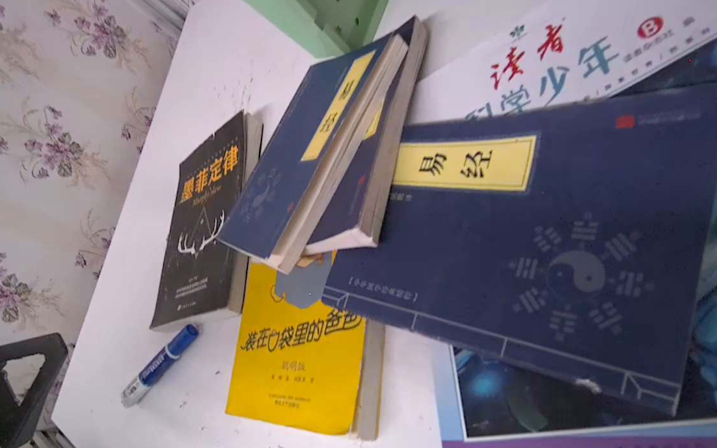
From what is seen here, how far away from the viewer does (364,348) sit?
0.899ft

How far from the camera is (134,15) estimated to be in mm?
769

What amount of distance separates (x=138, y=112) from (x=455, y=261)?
72.4 cm

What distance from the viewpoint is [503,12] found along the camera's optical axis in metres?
0.336

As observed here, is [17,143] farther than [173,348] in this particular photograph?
Yes

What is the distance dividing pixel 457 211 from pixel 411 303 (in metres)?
0.059

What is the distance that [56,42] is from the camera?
2.176 feet

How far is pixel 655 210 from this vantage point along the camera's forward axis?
8.49 inches

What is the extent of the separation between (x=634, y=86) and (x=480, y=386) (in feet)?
0.550

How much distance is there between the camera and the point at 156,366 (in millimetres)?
419

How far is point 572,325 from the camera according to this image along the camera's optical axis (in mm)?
217

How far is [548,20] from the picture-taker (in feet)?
0.993

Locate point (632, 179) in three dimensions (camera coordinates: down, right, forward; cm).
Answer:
(-1.8, 12.4, 22.5)

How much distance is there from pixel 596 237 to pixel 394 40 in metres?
0.192

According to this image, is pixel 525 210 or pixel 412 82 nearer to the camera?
pixel 525 210

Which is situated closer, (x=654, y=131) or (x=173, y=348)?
(x=654, y=131)

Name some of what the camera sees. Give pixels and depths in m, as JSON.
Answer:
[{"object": "blue marker pen", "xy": [161, 364], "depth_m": 0.418}]

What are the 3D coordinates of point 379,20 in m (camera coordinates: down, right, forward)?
(-0.174, 0.015, 0.418)
